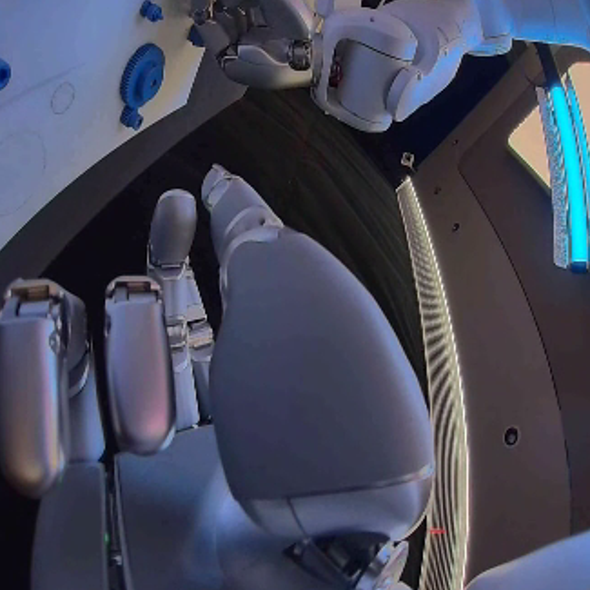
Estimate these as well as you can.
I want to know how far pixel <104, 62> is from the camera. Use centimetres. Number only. 12.0
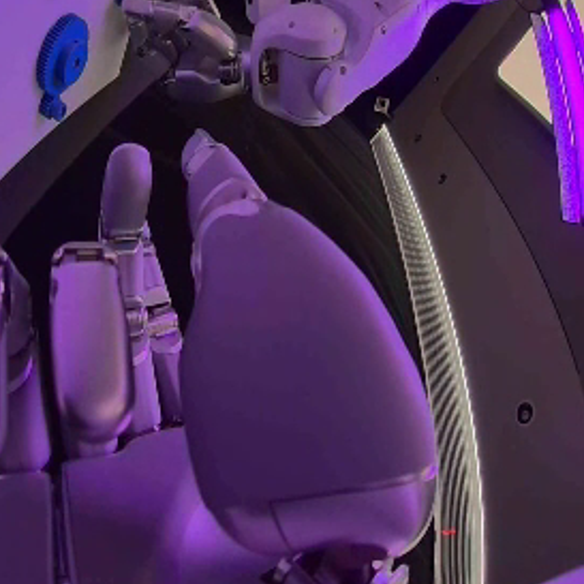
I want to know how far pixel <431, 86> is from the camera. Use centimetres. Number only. 246.8
